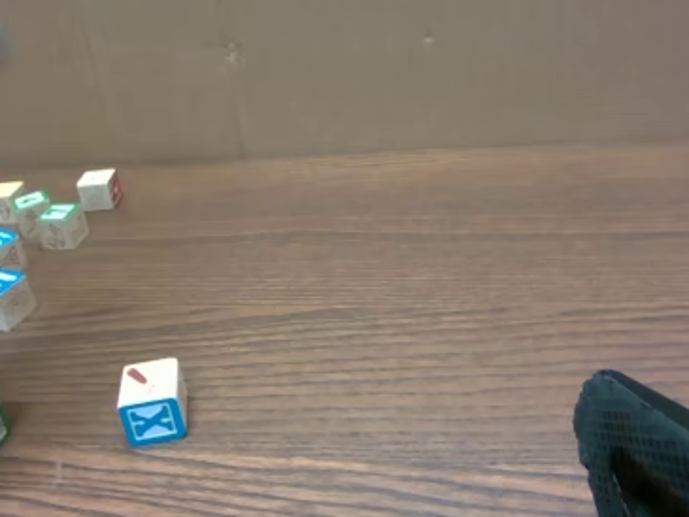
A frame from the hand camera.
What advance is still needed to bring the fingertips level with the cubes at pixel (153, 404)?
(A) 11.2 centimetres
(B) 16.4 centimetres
(B) 16.4 centimetres

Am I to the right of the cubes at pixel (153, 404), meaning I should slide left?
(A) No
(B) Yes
(B) Yes

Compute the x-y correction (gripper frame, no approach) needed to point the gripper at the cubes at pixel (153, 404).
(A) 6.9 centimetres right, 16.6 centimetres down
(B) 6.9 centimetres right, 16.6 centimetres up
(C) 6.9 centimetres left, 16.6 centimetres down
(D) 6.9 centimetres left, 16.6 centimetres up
(C) 6.9 centimetres left, 16.6 centimetres down

